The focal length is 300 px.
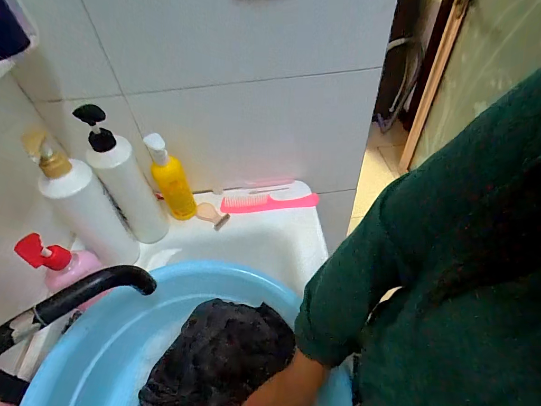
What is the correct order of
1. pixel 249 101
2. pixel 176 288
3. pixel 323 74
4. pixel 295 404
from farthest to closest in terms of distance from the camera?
pixel 249 101, pixel 323 74, pixel 176 288, pixel 295 404

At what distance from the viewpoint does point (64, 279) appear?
0.43m

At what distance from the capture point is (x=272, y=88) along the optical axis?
0.55 metres

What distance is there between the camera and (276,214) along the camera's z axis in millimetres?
635

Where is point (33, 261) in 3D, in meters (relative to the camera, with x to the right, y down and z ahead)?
(-0.297, 0.073, 0.374)

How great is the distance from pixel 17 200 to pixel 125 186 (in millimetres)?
263

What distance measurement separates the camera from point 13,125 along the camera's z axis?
0.52m

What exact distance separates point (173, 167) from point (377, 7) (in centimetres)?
41.2

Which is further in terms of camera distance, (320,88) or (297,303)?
(320,88)

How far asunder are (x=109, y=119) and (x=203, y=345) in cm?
43.0

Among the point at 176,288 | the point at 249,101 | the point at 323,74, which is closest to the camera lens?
the point at 176,288

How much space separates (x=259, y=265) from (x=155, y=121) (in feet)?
1.13

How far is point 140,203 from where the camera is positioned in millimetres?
558

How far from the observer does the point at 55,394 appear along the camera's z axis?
0.35 m

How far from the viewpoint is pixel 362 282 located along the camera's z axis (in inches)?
12.76

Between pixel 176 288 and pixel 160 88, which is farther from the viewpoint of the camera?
pixel 160 88

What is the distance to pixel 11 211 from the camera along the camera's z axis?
594 millimetres

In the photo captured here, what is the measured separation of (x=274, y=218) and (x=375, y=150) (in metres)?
0.29

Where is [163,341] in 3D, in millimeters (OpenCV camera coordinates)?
(-166, 215, 463)

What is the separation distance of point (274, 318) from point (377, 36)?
18.68 inches

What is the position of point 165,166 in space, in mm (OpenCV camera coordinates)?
(-193, -66, 548)

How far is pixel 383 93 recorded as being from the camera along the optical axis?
0.58 metres
